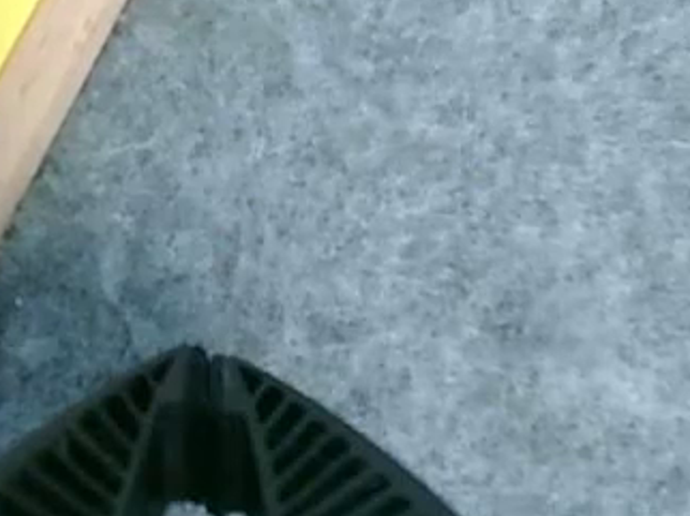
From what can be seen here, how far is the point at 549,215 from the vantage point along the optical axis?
0.503 feet

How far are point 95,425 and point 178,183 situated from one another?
50mm

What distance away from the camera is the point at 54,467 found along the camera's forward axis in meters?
0.100

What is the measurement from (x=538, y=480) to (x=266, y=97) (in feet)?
0.231

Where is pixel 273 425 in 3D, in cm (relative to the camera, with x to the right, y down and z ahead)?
(-0.8, 1.9, 11.1)

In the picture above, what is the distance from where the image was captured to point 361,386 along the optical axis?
14.5 cm

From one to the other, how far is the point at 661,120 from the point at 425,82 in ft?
0.125

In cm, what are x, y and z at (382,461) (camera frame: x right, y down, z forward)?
(0.4, 2.1, 10.4)

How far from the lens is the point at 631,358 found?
15.0 centimetres

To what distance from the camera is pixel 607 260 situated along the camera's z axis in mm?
153

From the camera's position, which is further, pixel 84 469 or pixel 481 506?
pixel 481 506

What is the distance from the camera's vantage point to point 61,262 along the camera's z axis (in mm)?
143

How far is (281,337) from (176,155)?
0.107ft

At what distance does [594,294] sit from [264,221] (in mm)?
52

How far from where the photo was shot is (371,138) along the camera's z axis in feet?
0.500

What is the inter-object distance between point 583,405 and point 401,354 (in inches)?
1.09

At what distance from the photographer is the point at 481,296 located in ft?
0.492

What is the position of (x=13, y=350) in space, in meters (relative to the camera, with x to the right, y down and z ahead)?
(-0.049, 0.014, 0.140)

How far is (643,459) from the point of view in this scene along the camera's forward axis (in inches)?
5.82

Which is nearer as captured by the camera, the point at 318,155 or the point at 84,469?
the point at 84,469

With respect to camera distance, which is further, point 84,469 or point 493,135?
point 493,135
